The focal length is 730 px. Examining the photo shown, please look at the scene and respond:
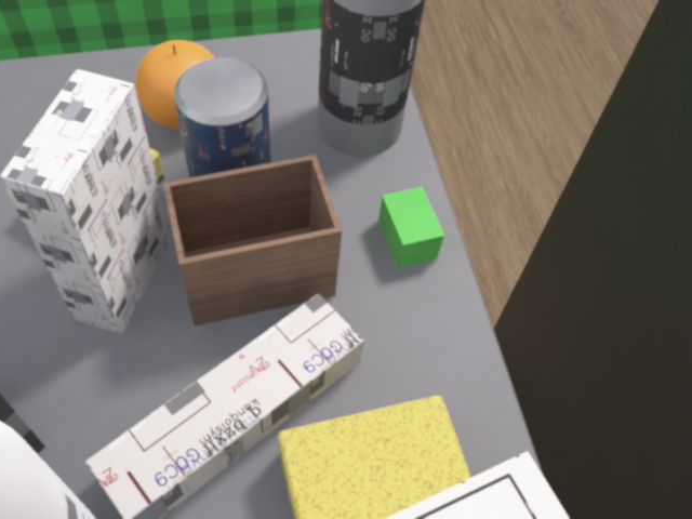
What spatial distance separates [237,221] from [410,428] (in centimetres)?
20.6

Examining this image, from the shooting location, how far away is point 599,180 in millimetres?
978

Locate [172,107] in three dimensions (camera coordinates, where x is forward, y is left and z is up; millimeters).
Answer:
(599, 143, 125)

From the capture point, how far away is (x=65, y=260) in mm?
459

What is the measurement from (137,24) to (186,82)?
0.469 m

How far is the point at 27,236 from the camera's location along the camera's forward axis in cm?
57.6

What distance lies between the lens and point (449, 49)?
6.571ft

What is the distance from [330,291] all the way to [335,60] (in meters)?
0.177

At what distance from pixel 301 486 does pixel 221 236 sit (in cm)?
21.2

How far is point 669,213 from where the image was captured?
0.838 meters

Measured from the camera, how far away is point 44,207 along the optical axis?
16.16 inches

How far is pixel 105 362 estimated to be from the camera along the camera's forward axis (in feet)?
1.714

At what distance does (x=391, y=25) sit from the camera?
0.525 m

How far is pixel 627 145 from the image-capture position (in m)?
0.903

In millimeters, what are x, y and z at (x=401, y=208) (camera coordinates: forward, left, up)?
(573, -43, 40)

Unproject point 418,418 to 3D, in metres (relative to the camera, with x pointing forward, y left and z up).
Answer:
(0.473, -0.047, -0.102)

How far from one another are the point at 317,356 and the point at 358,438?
63 millimetres
